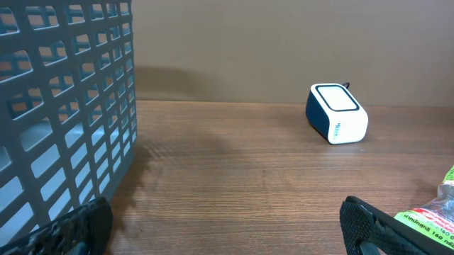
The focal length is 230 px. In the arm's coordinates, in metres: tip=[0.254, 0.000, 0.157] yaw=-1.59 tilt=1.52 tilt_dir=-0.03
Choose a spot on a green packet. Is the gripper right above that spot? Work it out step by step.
Green packet: pixel (433, 219)
Going straight down, the gripper lands: below the picture
Gap right in the picture ≈ 0.263 m
Gap up in the picture ≈ 0.123 m
Picture right, in the arm's axes = (cos(yaw), sin(yaw)) = (cos(-1.59), sin(-1.59)) = (-0.019, -1.000)
Picture up, in the arm's axes = (-sin(yaw), cos(yaw)) = (1.000, -0.019)
Move = gap right × picture right + gap up × picture up = 0.263 × (-0.019, -1.000) + 0.123 × (1.000, -0.019) = (0.118, -0.265) m
Goal = tip + move = (0.254, 0.000) + (0.118, -0.265) = (0.372, -0.265) m
Length of the move = √(0.118² + (-0.265)²) = 0.290 m
Lined up (within 0.02 m)? 0.290 ≥ 0.02, so no
